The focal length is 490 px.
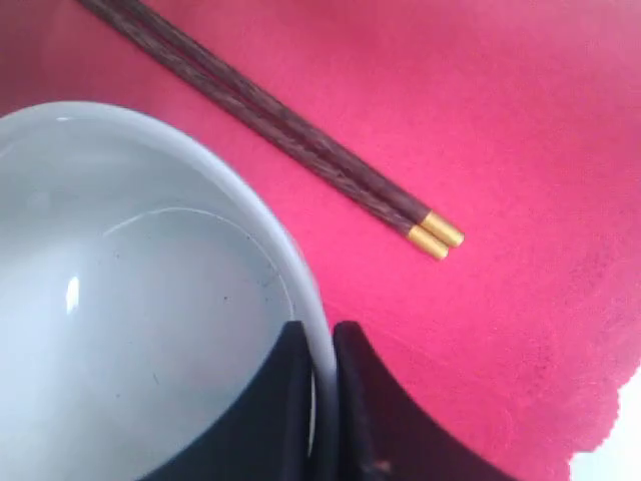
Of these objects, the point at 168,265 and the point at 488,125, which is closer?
the point at 168,265

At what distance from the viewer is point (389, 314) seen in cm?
18.3

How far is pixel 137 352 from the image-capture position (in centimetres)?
15.2

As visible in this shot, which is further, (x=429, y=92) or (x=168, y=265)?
(x=429, y=92)

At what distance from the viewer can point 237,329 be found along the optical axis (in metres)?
0.150

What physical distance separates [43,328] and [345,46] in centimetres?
13.2

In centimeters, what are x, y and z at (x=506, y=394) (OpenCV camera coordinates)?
(6.8, 6.3, 18.1)

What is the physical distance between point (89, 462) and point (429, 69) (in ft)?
0.536

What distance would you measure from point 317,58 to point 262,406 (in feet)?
0.426

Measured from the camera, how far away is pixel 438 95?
0.173 metres

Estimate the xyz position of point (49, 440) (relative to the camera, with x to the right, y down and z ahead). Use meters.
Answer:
(-0.077, 0.063, 0.143)

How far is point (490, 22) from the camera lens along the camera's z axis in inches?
6.59

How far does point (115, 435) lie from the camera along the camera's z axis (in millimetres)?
148

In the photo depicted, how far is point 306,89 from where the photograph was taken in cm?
17.7

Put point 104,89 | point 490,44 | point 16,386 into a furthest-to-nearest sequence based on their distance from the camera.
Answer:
point 104,89
point 490,44
point 16,386

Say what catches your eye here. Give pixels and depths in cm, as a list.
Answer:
- white bowl (131, 302): 15.2 cm

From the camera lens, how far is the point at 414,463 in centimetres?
6.4

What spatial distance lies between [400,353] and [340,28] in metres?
0.119
